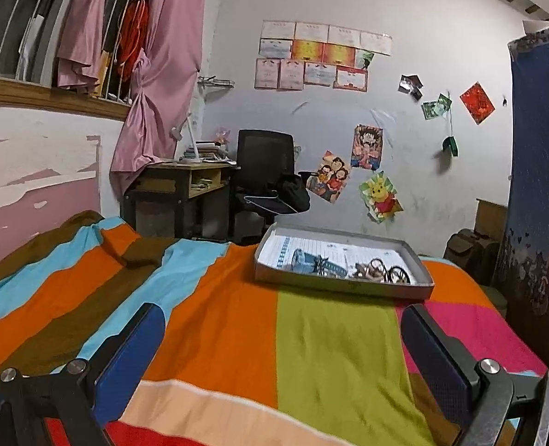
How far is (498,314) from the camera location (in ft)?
1.49

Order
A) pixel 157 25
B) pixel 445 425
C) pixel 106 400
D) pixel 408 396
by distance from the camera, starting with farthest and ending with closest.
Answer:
1. pixel 157 25
2. pixel 408 396
3. pixel 445 425
4. pixel 106 400

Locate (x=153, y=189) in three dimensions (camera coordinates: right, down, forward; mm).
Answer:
(-561, -157, 1225)

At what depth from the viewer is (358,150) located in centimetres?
220.4

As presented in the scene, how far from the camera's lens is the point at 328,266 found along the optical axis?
0.54m

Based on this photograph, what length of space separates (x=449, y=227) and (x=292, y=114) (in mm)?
1715

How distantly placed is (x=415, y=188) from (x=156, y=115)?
6.742 feet

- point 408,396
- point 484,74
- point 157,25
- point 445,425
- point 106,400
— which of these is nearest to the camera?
point 106,400

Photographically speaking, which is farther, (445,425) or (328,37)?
(328,37)

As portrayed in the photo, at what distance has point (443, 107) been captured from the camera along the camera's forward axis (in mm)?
2030

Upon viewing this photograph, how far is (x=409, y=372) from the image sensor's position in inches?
14.49

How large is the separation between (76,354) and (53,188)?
694mm

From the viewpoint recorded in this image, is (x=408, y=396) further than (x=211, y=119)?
No

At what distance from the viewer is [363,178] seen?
224.8 cm

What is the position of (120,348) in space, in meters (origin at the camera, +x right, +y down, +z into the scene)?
(-0.050, 0.040, 0.075)

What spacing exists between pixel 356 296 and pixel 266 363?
206 mm

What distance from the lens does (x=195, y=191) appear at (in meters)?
1.37

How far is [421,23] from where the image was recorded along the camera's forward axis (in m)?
1.88

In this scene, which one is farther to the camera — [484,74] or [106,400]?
[484,74]

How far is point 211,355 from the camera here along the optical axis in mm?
367

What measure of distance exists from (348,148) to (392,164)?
0.40 m

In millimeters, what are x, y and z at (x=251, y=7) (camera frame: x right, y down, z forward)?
(-219, -1938, 2005)

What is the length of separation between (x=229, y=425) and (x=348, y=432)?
150 millimetres
